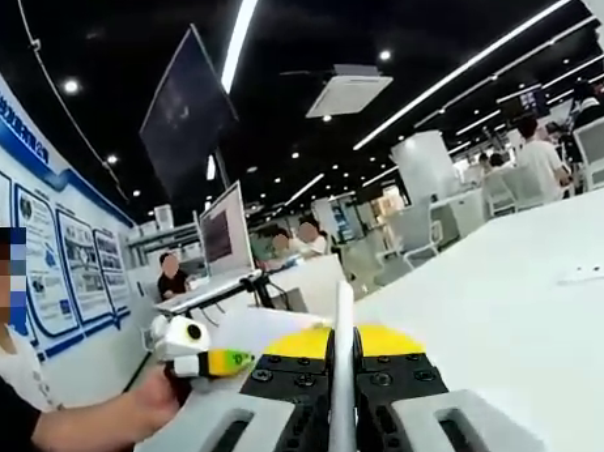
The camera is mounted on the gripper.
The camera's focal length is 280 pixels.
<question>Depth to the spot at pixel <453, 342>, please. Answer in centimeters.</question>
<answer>Estimated at 27.7 cm.</answer>
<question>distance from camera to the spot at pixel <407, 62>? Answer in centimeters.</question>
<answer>Its depth is about 311.6 cm.</answer>
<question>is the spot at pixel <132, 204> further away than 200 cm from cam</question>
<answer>yep</answer>
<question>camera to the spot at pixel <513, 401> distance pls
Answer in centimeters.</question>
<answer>13.5 cm.</answer>
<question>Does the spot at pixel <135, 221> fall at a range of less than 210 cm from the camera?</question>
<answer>nope</answer>
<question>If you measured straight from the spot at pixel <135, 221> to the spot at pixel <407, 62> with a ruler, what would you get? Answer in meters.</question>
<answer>I get 5.665 m.</answer>
